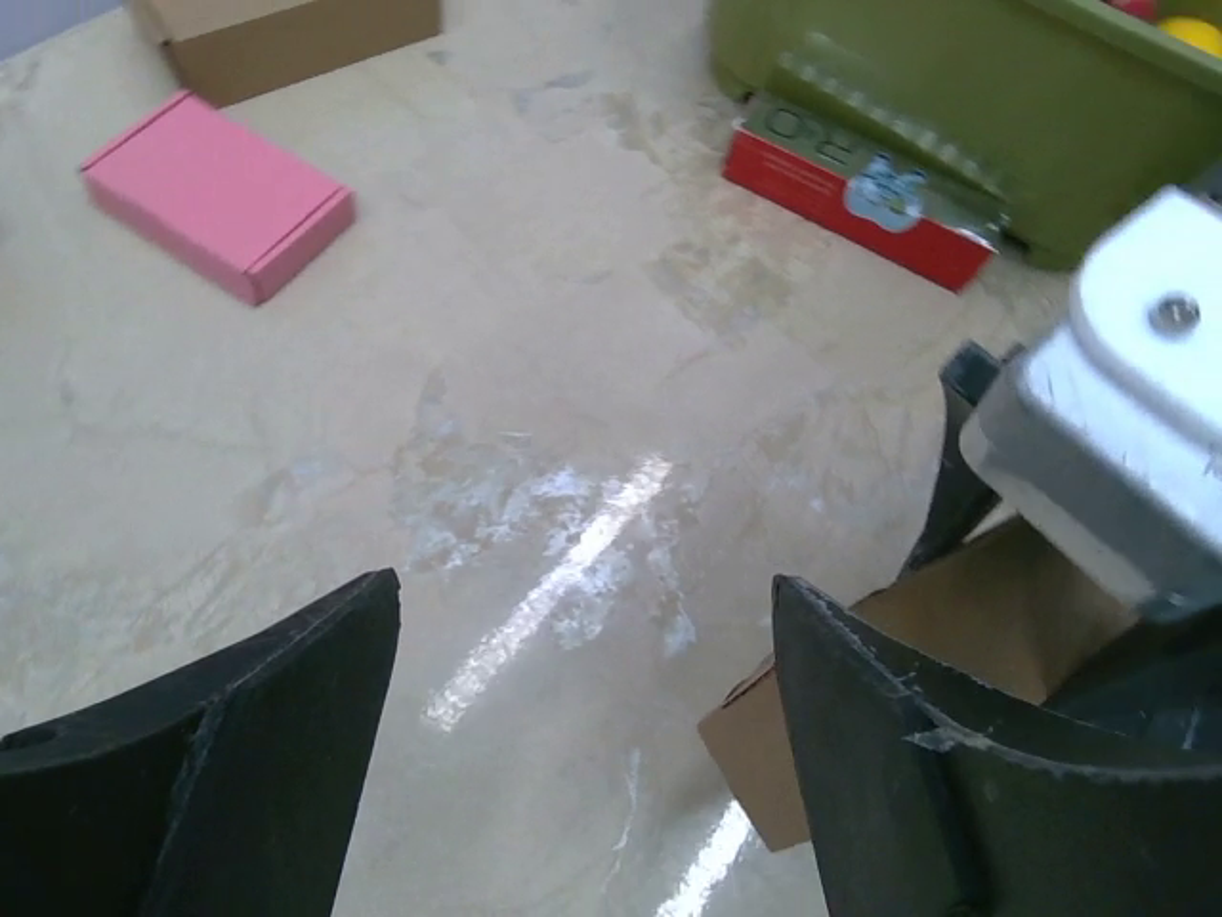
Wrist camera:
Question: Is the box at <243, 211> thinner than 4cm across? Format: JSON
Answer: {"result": false}

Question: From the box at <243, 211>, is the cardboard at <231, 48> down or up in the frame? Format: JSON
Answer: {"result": "up"}

